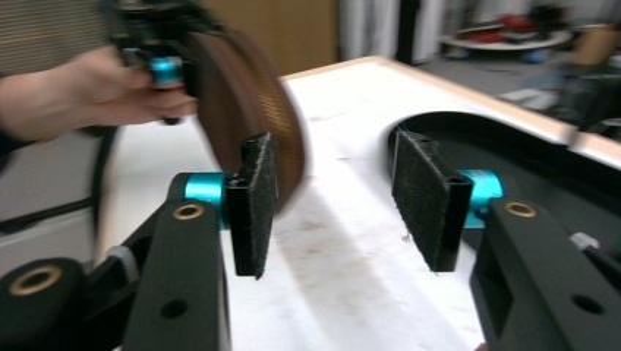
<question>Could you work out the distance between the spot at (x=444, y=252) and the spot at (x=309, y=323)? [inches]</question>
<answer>6.4 inches.</answer>
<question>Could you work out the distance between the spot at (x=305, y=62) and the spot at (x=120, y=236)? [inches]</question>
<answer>72.0 inches.</answer>
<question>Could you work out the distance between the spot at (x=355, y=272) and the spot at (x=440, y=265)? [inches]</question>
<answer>6.8 inches.</answer>
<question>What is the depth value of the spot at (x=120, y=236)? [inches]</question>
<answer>12.1 inches.</answer>
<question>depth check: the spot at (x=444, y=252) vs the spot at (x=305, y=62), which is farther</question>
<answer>The spot at (x=305, y=62).</answer>
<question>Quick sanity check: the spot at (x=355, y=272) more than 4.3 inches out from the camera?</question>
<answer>Yes.</answer>
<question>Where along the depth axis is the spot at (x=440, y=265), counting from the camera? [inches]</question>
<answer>3.4 inches.</answer>
